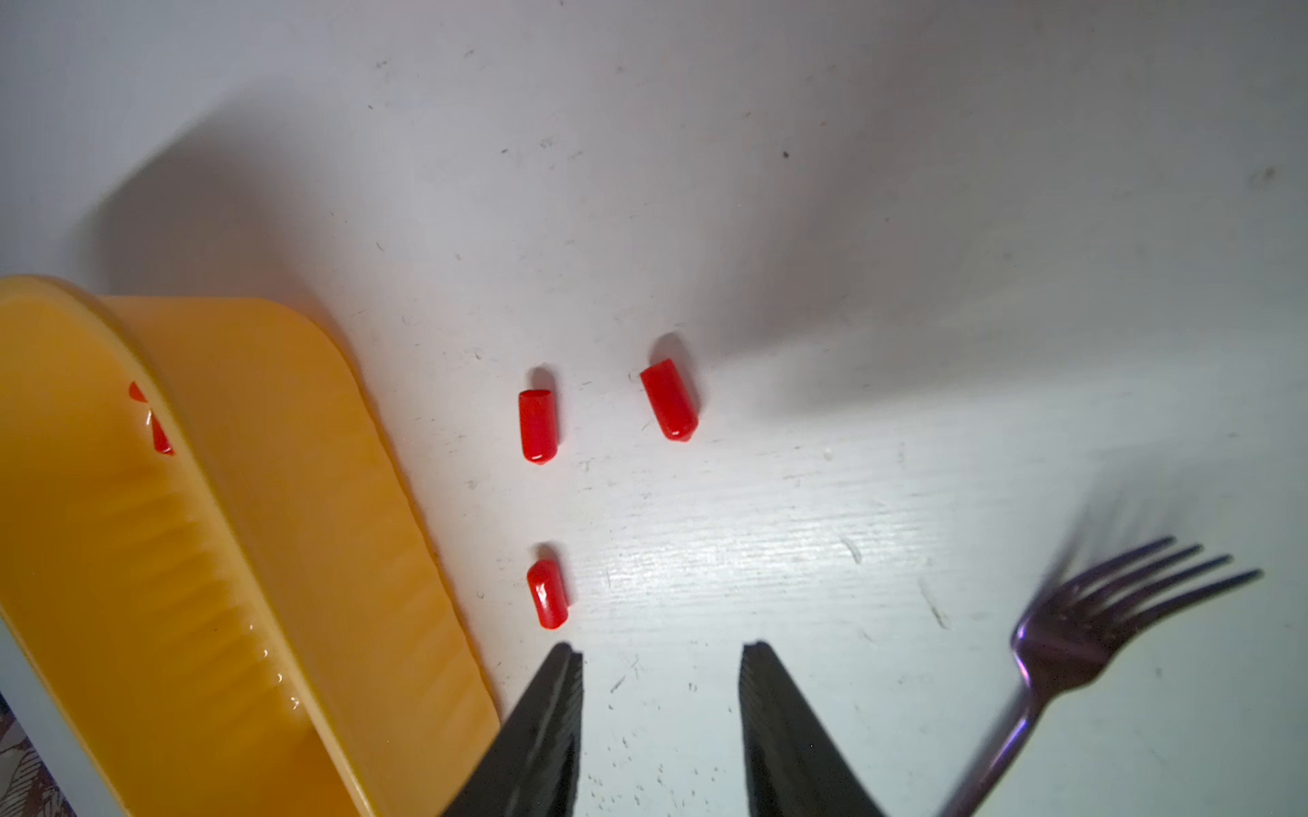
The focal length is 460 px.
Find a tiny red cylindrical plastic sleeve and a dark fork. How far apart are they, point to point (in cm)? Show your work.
Tiny red cylindrical plastic sleeve: pixel (670, 398), depth ≈ 14.1 cm
Dark fork: pixel (1083, 622), depth ≈ 12.8 cm
Difference in the image plane ≈ 12.9 cm
Depth difference = 14.1 - 12.8 = 1.3 cm
Total distance = √(difference in the image plane² + depth difference²) = √(12.9² + 1.3²) = 13.0 cm
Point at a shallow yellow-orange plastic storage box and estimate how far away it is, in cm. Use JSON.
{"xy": [229, 611], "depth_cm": 23.4}
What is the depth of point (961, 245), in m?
0.116
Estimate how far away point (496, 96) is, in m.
0.139
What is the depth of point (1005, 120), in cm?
10.7
